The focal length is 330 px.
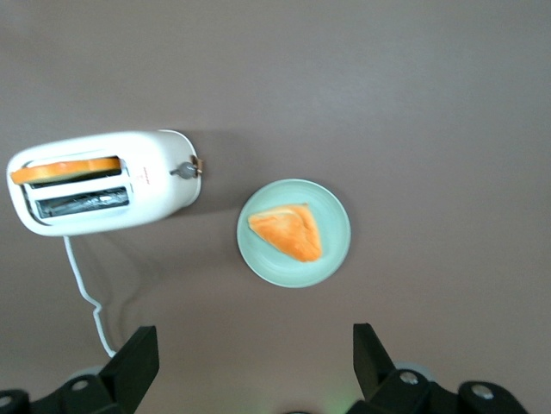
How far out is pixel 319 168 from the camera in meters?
0.589

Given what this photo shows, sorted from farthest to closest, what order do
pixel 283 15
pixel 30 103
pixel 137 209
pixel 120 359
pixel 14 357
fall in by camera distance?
pixel 14 357 > pixel 30 103 > pixel 283 15 > pixel 137 209 > pixel 120 359

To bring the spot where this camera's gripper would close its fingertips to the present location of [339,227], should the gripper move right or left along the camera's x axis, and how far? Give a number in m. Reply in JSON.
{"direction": "right", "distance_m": 0.118}

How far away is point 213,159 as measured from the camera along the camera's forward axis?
1.934 feet

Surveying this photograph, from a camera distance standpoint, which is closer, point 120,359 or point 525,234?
point 120,359

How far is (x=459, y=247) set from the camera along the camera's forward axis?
2.013 ft

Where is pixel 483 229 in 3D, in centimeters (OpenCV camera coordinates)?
(37.6, 4.1, 60.7)

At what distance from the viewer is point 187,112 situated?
0.574 metres

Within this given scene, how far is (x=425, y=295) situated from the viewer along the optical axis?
63.4 cm

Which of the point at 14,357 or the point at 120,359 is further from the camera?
the point at 14,357

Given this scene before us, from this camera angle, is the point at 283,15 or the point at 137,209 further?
the point at 283,15

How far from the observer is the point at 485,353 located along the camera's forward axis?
2.156 ft

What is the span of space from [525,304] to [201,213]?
2.111 feet

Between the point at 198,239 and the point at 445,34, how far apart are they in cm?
55.3

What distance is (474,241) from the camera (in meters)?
0.611

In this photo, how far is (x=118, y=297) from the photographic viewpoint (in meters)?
0.646

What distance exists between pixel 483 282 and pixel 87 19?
847 millimetres

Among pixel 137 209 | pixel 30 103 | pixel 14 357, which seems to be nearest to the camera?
pixel 137 209

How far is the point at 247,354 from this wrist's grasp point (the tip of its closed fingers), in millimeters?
569

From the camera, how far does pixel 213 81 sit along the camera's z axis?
1.848 feet

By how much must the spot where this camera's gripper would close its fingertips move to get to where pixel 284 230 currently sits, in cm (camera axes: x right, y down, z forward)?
(1.9, -1.4, 41.1)

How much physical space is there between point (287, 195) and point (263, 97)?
0.175m

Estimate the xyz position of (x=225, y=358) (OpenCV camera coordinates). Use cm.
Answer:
(-10.8, 30.5, 66.9)

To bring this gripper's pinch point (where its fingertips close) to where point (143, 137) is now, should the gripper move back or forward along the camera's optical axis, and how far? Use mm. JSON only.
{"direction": "forward", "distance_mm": 288}

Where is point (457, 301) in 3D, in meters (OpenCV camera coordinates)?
(0.344, 0.181, 0.635)

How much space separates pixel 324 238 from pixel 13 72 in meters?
0.613

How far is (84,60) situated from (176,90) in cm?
16.2
